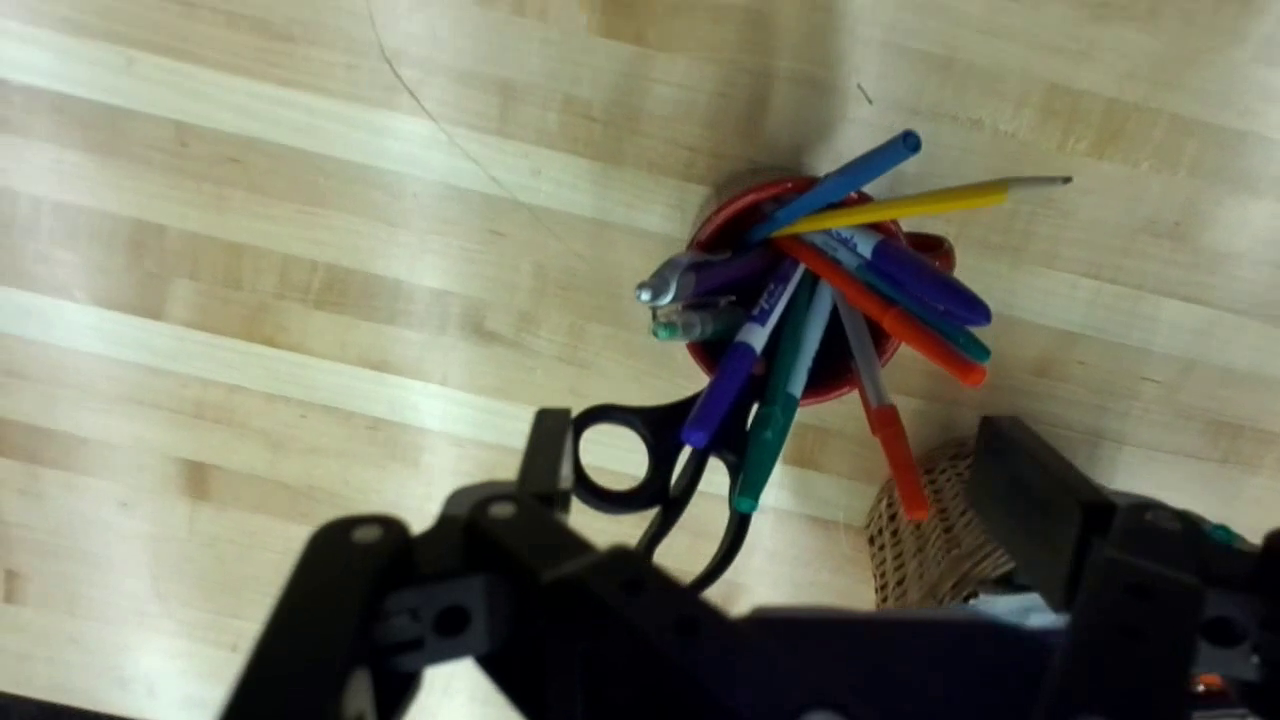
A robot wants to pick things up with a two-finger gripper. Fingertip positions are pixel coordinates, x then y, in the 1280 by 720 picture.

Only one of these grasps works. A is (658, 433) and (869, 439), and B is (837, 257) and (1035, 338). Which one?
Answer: B

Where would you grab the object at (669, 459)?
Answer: [[576, 434], [818, 437]]

